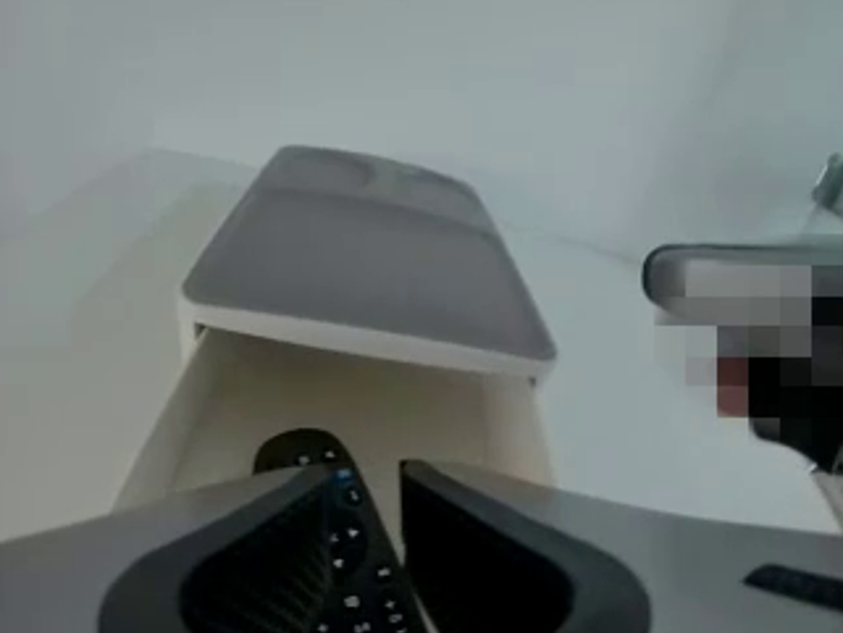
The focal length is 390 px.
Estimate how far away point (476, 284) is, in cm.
23.1
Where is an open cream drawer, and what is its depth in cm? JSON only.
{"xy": [214, 429], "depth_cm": 21.1}
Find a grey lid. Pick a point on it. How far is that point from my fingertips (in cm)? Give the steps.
Where the fingertips would meet: pixel (395, 457), depth ≈ 11.0 cm
Grey lid: pixel (366, 266), depth ≈ 22.3 cm
Ahead = object depth − fingertip depth = 22.3 − 11.0 = 11.3 cm
Right of the fingertips ≈ -0.9 cm
Down from the fingertips ≈ -5.8 cm
Distance = √(ahead² + right² + down²) = √(11.3² + (-0.9)² + (-5.8)²) = 12.7 cm
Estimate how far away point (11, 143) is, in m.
0.521
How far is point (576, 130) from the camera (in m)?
0.452
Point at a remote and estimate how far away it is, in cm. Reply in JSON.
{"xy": [371, 618], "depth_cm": 11.7}
